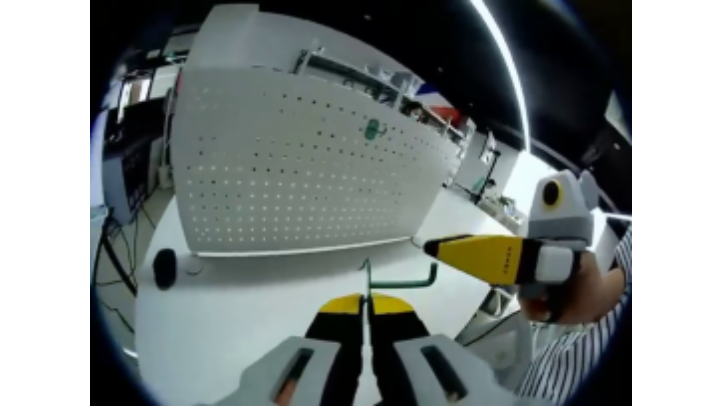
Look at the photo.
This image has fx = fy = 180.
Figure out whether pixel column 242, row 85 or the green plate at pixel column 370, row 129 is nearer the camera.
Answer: Pixel column 242, row 85
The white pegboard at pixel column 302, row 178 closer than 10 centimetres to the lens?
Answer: No
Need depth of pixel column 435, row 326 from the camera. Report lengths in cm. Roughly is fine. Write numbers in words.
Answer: Thirty-three centimetres
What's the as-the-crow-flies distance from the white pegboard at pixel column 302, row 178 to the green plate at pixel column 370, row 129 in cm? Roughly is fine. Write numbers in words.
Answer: Sixteen centimetres
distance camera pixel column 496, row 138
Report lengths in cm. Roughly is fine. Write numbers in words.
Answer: Four hundred four centimetres
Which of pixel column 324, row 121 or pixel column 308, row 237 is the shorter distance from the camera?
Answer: Pixel column 324, row 121
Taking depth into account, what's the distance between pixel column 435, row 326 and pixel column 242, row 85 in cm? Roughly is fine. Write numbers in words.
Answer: Sixty centimetres
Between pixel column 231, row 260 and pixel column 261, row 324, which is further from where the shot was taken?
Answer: Pixel column 231, row 260
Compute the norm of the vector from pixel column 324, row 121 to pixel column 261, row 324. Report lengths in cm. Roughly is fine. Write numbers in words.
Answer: Thirty-seven centimetres
